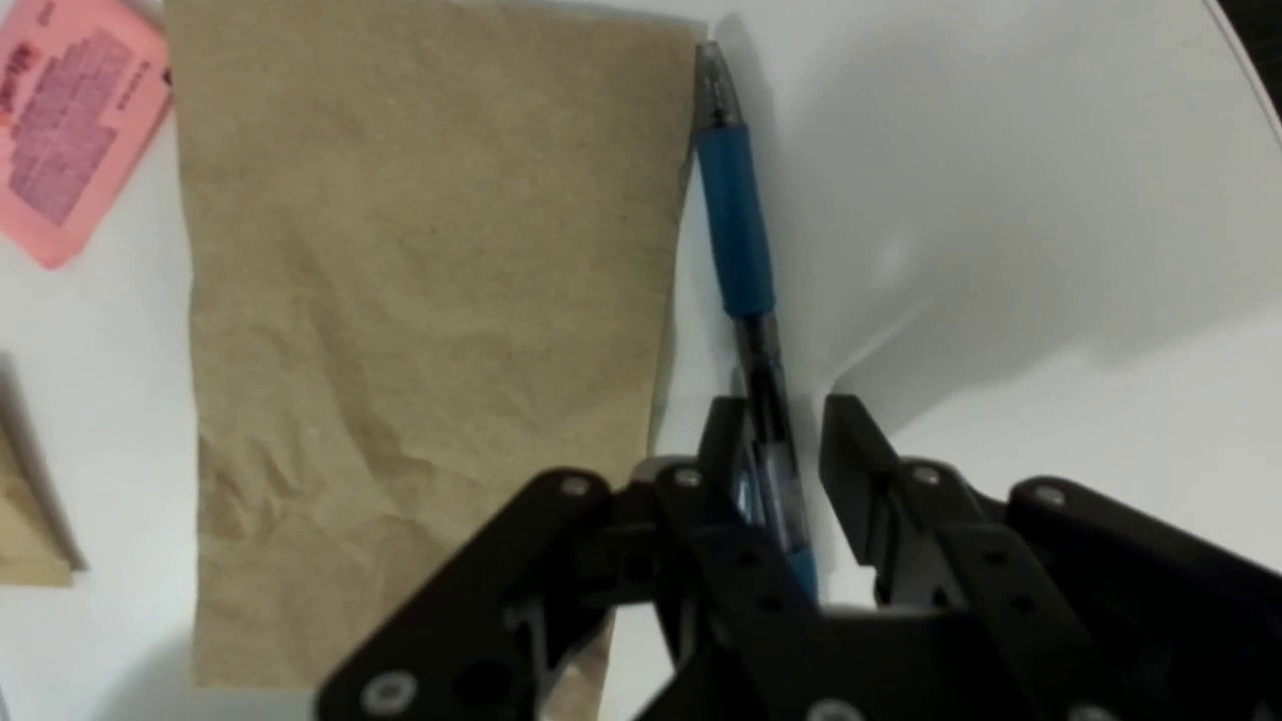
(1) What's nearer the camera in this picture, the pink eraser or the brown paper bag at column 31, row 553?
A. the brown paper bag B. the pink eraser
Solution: B. the pink eraser
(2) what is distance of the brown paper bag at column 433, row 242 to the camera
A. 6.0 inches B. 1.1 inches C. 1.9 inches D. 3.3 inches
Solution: A. 6.0 inches
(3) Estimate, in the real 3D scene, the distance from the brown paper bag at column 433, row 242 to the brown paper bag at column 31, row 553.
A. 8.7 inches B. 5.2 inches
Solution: B. 5.2 inches
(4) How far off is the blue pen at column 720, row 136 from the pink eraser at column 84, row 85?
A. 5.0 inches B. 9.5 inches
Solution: A. 5.0 inches
